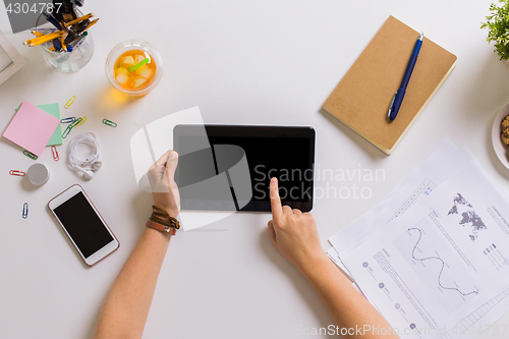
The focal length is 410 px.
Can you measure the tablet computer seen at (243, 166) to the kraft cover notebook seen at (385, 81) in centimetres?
roughly 28.7 cm
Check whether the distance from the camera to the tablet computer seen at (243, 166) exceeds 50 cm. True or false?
true
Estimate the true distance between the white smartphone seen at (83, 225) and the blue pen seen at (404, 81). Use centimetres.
roughly 60.4 cm
